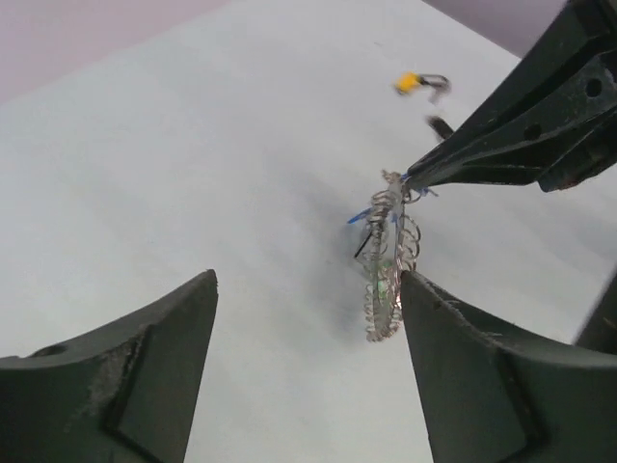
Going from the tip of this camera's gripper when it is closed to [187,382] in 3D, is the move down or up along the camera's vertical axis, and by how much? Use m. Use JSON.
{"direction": "down", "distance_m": 0.029}

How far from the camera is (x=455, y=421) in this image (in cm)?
9.8

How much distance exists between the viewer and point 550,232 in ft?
1.563

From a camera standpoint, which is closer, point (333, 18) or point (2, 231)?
point (2, 231)

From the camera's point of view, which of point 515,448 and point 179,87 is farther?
point 179,87

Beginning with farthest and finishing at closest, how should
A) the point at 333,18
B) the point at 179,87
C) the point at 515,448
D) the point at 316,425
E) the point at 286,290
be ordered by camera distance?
the point at 333,18
the point at 179,87
the point at 286,290
the point at 316,425
the point at 515,448

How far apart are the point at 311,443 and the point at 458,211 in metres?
0.320

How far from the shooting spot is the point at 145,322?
0.306ft

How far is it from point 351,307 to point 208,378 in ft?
0.526

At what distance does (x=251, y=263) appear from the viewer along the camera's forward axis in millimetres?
421

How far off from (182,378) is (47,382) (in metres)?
0.061

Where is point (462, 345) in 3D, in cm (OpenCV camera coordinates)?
(3.7, 2.8, 9.3)

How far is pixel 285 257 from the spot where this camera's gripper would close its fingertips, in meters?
0.280

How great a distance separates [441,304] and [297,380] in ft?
0.946

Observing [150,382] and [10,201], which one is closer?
[150,382]

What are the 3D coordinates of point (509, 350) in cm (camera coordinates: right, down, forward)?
(3.9, 2.3, 7.4)

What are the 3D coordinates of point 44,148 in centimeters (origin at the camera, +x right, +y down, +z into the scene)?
(-33.7, -10.9, 47.0)

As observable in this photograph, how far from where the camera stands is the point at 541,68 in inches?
7.47

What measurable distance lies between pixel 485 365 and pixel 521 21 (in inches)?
31.21

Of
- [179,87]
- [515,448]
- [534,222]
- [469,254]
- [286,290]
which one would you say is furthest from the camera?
[179,87]

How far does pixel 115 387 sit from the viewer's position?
7.5 cm

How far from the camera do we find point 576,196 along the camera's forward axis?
1.675 feet

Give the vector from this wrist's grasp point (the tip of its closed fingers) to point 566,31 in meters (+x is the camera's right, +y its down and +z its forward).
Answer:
(0.123, -0.114, 0.028)

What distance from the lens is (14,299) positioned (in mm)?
379

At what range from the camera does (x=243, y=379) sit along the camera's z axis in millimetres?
362

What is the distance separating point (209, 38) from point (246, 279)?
16.54 inches

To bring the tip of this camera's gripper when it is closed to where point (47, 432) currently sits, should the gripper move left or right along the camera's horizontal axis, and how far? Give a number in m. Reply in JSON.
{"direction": "left", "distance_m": 0.041}
